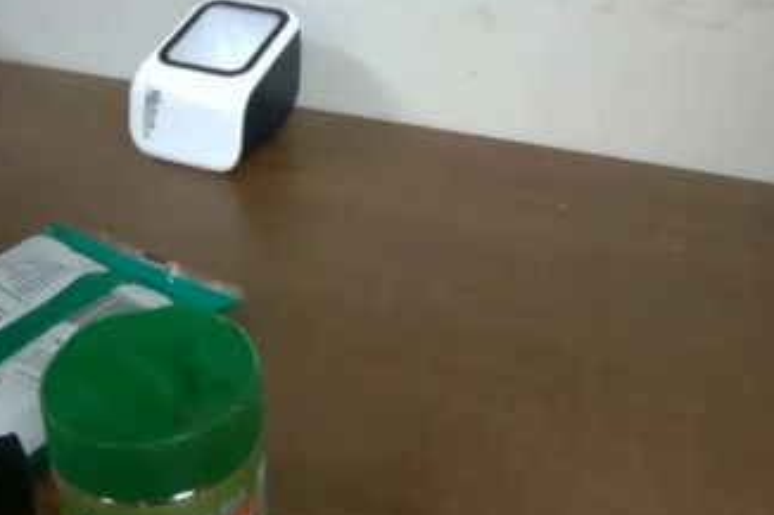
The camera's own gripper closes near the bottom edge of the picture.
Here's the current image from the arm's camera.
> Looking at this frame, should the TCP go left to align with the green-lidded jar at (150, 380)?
Yes
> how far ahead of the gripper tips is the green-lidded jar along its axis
4.7 inches
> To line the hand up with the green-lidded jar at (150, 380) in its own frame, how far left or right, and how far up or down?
Left 3.0 inches and down 2.9 inches
